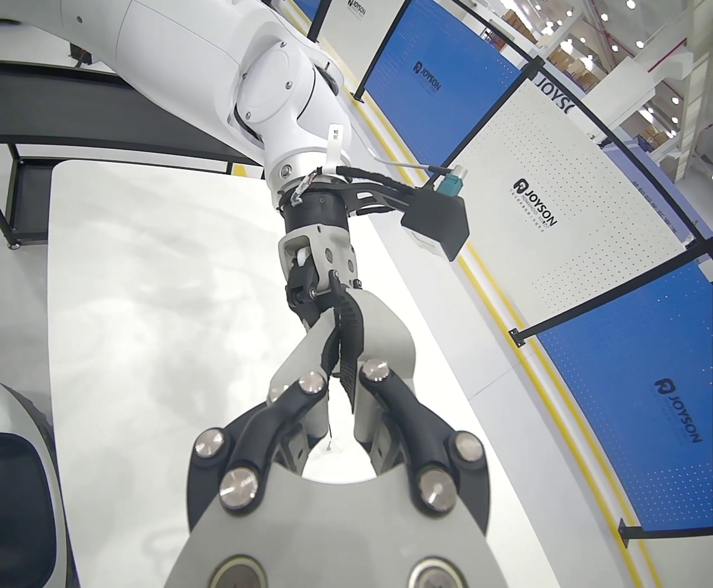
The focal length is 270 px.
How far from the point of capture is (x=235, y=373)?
13.66 inches

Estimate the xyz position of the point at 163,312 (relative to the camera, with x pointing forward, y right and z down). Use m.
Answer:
(0.335, -0.227, 0.027)

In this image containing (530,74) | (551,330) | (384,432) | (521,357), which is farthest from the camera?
(521,357)

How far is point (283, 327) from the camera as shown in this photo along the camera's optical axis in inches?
16.23

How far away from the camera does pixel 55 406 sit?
24.5 centimetres

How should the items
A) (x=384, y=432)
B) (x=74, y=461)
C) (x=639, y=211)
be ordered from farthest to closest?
(x=639, y=211), (x=74, y=461), (x=384, y=432)

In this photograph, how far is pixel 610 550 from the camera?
1.442m

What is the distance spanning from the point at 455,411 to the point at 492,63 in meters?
1.647

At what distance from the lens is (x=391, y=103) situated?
5.620ft

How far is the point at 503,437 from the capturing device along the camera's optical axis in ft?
4.749

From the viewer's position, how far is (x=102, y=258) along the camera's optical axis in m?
0.325

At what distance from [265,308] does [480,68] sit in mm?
1675

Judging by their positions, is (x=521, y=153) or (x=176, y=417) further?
(x=521, y=153)

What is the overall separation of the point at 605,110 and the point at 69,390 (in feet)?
14.647

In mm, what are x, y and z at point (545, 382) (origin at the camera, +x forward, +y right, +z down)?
(1705, 1258, 589)

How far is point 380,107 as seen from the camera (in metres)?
1.787

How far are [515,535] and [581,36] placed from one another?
5587mm

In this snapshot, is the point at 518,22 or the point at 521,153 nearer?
the point at 521,153

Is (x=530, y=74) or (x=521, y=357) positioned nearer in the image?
(x=530, y=74)

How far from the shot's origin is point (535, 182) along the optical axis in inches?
49.69

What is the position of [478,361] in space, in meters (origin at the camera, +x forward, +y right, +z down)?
(1.570, 0.752, 0.416)

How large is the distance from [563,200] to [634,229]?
0.299 m

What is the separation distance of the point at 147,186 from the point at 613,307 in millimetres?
1809
